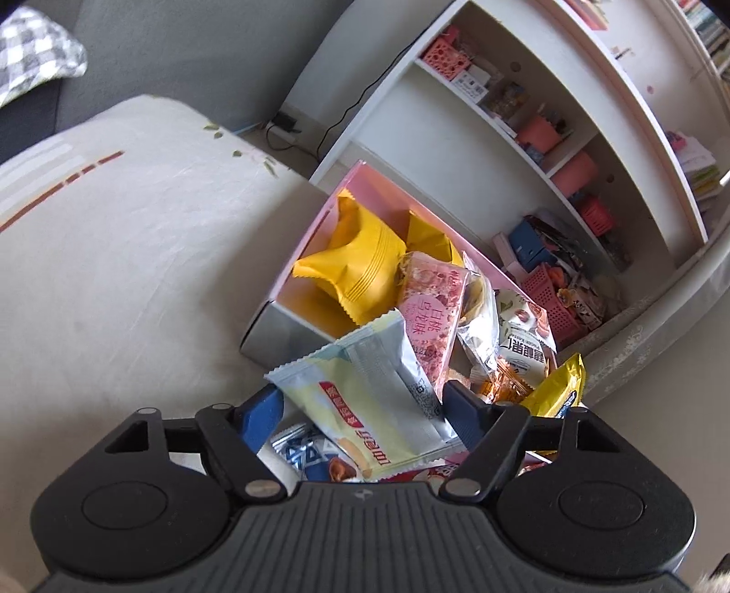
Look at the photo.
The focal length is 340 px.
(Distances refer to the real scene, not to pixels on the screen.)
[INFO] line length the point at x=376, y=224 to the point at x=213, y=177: 12 cm
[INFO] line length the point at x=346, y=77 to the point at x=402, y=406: 100 cm
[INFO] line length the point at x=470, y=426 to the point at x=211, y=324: 13 cm
